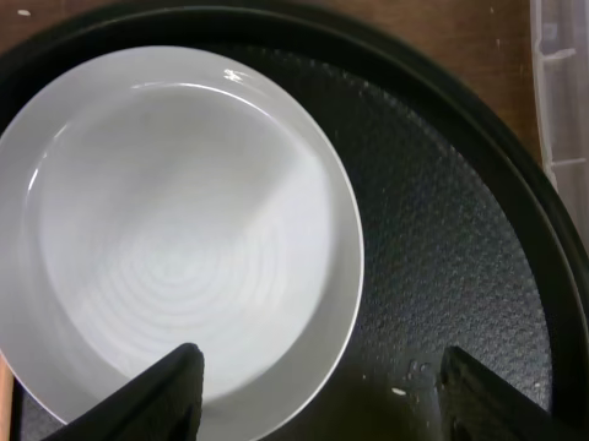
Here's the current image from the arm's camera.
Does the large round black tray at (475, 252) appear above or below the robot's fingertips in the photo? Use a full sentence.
In the photo, the large round black tray at (475, 252) is above the robot's fingertips.

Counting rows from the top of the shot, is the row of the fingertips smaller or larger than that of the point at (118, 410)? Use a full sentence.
The row number is smaller for the fingertips.

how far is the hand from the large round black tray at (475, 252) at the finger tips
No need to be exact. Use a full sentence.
The distance from the fingertips to the large round black tray at (475, 252) is 11cm.

